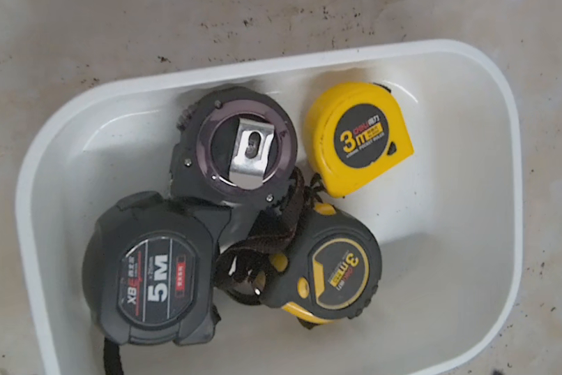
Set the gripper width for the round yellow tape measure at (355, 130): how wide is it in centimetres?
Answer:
5.6 centimetres
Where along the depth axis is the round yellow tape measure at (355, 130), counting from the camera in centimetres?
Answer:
25.3 centimetres
